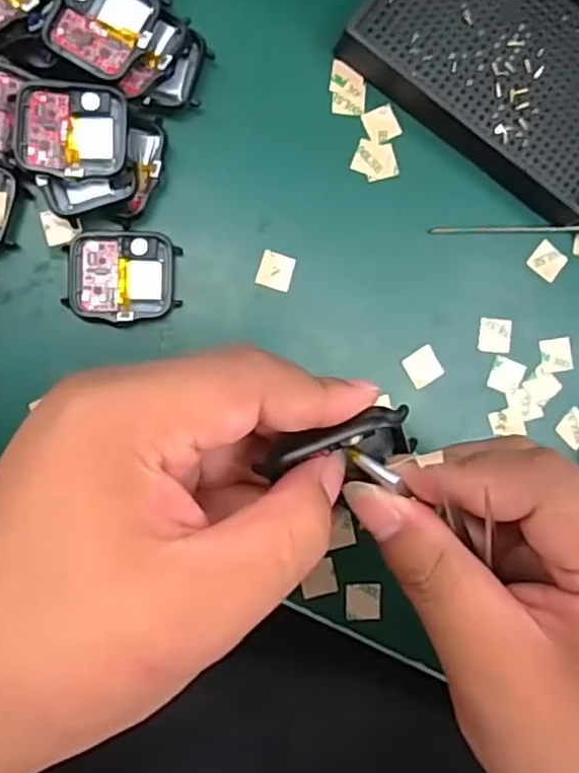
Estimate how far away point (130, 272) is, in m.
0.28
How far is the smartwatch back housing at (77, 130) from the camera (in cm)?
27.0
